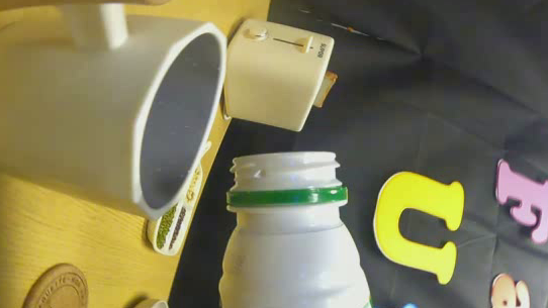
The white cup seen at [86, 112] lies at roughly 8.9 cm from the camera.
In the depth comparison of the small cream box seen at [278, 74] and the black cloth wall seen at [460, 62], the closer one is the small cream box.
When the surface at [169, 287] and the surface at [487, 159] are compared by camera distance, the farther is the surface at [487, 159].
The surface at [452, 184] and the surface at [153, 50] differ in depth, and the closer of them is the surface at [153, 50].
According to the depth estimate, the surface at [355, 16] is 93.1 cm from the camera.
